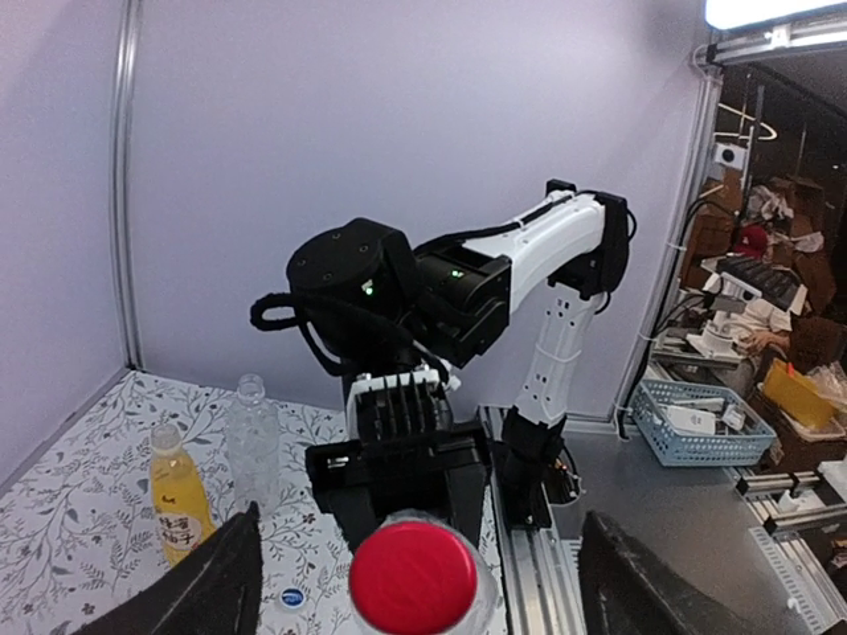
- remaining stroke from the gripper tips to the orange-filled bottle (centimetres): 18.4
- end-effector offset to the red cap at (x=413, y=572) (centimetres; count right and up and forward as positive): -0.2, -0.4, -0.6
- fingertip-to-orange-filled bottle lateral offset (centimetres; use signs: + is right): -22.6
